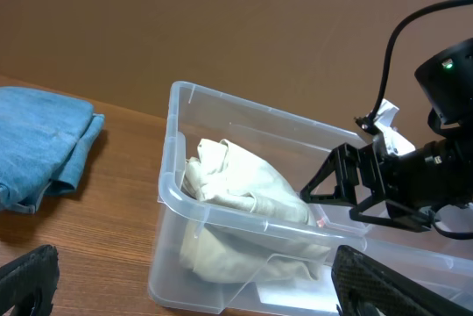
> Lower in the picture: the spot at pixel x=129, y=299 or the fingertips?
the spot at pixel x=129, y=299
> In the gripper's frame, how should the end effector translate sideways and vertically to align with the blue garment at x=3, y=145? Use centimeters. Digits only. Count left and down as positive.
[21.3, 5.0]
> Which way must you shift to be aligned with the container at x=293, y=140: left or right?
right
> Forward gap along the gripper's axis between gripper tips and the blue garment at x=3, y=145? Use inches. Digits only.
8.3
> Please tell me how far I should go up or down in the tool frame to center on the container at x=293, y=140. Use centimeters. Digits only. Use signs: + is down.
10.1
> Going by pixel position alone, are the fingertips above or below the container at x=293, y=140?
below
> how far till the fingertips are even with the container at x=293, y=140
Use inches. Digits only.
13.7
